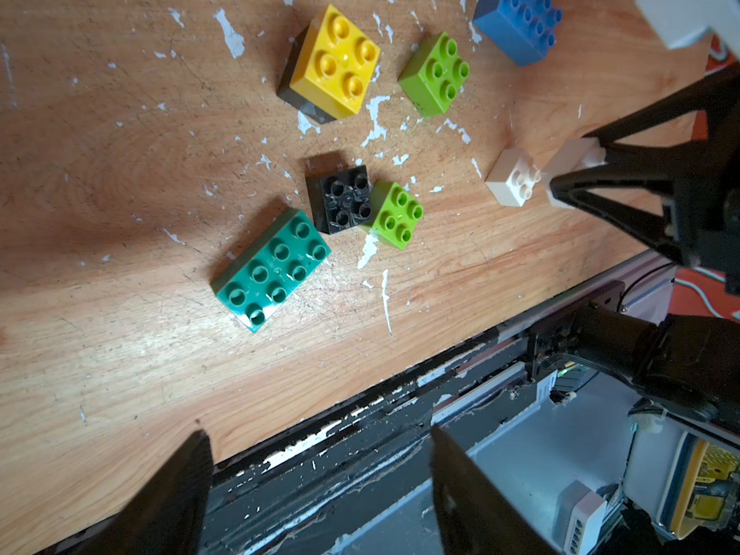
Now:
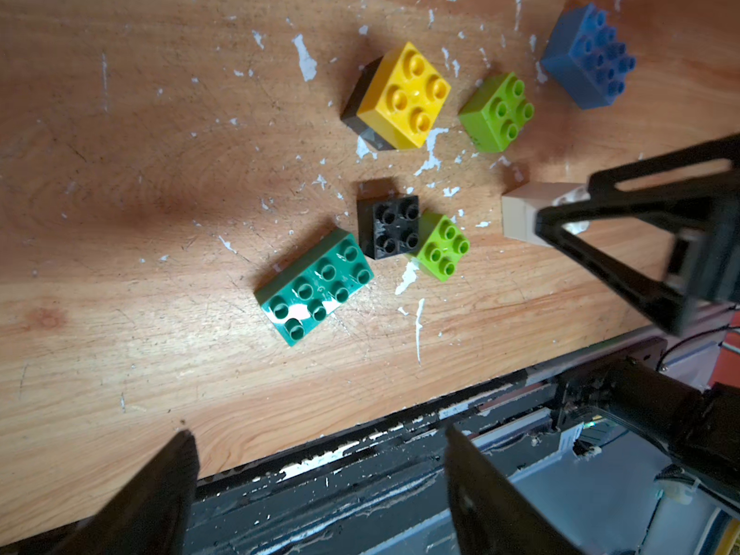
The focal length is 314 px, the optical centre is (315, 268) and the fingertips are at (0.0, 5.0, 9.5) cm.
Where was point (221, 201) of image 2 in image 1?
[160, 192]
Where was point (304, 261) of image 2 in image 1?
[258, 244]
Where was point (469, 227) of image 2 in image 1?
[424, 193]
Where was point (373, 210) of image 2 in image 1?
[322, 184]
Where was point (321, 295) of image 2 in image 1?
[278, 276]
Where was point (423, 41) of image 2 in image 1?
[352, 8]
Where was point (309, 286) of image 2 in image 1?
[264, 269]
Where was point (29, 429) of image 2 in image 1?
out of view
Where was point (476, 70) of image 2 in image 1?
[410, 34]
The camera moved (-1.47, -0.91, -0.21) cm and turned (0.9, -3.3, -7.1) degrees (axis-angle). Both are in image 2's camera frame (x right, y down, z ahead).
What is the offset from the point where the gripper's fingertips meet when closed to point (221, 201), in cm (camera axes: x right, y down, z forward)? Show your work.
Same point in image 1: (160, 192)
Lens distortion: small
Without the rotation = (160, 192) rotated by (-0.9, 3.3, 7.1) degrees = (192, 182)
Disparity in x = 192 − 221 = -29 px
Pixels from centre = 192 − 315 = -123 px
Depth = (focal length × move right − pixels from centre × move ahead) ÷ disparity = (314 × (-1.47) − (-123) × (-0.21)) ÷ (-29) = (-461.58 − 25.83) ÷ (-29) = -487.41 ÷ (-29) = 16.8 cm
Right of the camera ≈ -5.0 cm
Down from the camera ≈ -3.4 cm
From the fingertips = (right, down, depth) − fingertips = (-5.0, -3.4, 16.8) − (0.0, 5.0, 9.5) = (-5.0, -8.4, 7.3) cm
Between the fingers? no
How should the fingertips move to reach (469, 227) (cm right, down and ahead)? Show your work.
Same point in image 1: (424, 193)
Lens distortion: small, but non-square pixels can throw off triangulation
Depth ≈ 23.5 cm
Right of the camera ≈ 11.5 cm
Down from the camera ≈ -2.8 cm
From the fingertips = (right, down, depth) − fingertips = (11.5, -2.8, 23.5) − (0.0, 5.0, 9.5) = (11.5, -7.8, 14.0) cm
Between the fingers? no
